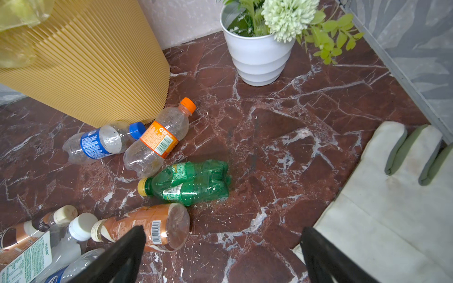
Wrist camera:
Seen from the camera, to align the gripper with the crushed green bottle at pixel [189, 183], should I move the crushed green bottle at pixel [189, 183] right or left?
right
With a horizontal ruler's zero at the left edge of the photo, which has the smaller reading, the white work glove or the crushed green bottle at pixel [189, 183]?
the crushed green bottle
A robot computes the horizontal offset from the brown bottle at pixel [164, 220] to the white work glove in image pixels, with x increasing rightward. Is that offset positive or negative?
positive
